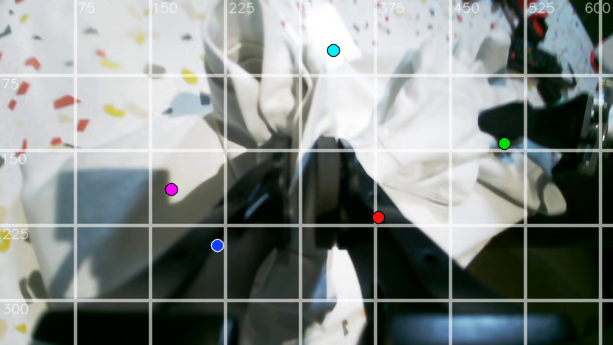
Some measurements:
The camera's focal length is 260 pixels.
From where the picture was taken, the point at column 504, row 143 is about 293 millimeters away.
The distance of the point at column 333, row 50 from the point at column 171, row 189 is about 194 millimeters.
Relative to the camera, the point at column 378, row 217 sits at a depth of 75 millimeters.
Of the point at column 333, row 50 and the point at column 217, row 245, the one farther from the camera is the point at column 333, row 50.
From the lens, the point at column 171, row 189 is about 168 millimeters away.
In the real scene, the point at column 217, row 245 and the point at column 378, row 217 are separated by 45 millimeters, point to point.
